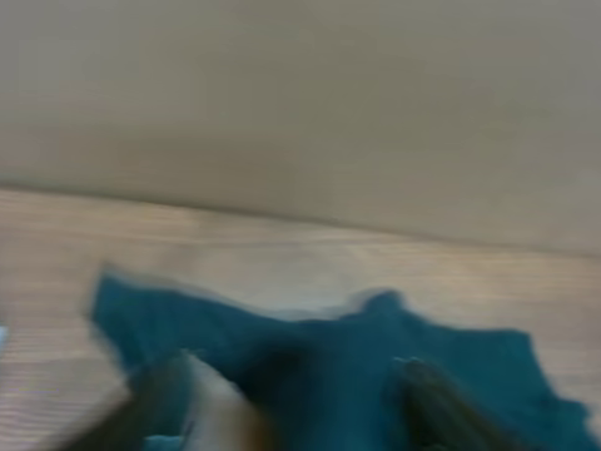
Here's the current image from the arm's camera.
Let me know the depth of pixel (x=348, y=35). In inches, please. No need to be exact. About 11in.
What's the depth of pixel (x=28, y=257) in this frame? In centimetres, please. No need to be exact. 38cm or so.
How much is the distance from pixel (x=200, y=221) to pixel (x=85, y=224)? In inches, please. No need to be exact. Best guess: 5in.
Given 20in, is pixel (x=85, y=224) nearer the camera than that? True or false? true
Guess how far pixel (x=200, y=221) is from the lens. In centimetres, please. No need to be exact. I'd estimate 44cm.
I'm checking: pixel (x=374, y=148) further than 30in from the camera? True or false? false
